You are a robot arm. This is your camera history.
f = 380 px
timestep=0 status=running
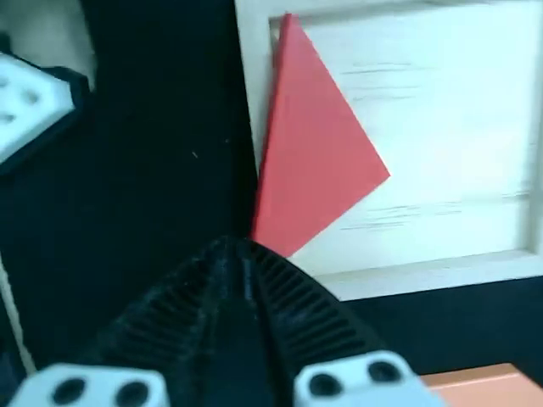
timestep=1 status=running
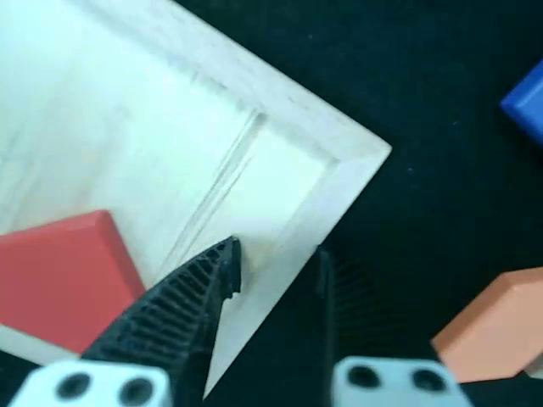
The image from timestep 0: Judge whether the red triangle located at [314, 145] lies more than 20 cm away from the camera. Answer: nope
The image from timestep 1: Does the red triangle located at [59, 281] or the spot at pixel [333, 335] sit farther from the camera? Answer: the red triangle located at [59, 281]
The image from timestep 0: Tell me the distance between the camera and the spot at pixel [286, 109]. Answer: Its depth is about 14 cm.
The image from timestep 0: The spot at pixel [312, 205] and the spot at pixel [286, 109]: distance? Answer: Best guess: 4 cm.
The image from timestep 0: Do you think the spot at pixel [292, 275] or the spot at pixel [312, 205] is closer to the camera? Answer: The spot at pixel [292, 275], I think.
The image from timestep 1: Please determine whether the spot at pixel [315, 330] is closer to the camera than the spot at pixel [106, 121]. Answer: nope
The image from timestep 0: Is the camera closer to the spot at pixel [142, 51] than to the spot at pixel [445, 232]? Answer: yep
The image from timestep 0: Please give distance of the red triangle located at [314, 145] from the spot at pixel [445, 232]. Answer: I'd say 7 cm.
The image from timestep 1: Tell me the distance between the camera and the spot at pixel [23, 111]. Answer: It's roughly 11 cm from the lens.
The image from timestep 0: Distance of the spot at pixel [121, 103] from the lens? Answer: 14 cm or so.
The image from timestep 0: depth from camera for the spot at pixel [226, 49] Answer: About 13 cm from the camera.
